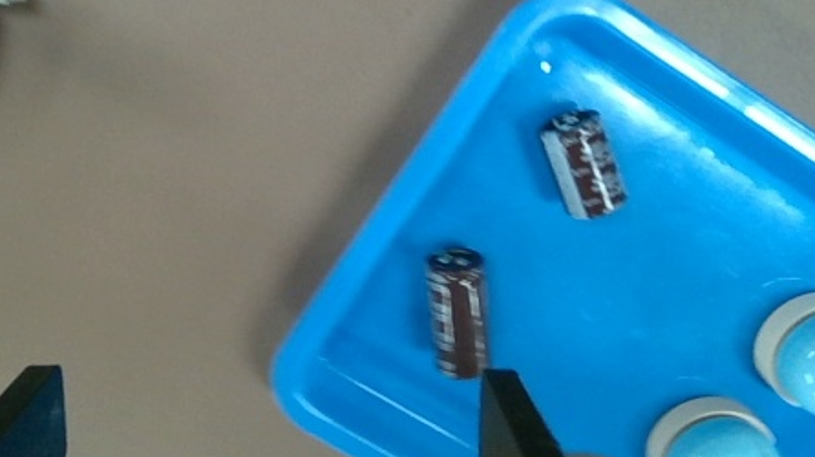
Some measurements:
Input: Project the fingertip-to-tray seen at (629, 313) vector onto the approach axis: how long is it?
(A) 21 cm (B) 96 cm (C) 58 cm (D) 35 cm
Output: (A) 21 cm
Input: Project the fingertip-to-dark brown capacitor seen at (454, 269) vector onto the approach axis: how long is it?
(A) 19 cm (B) 28 cm
Output: (A) 19 cm
Input: left or right of the jaws: the tray
(A) left (B) right
Output: (B) right
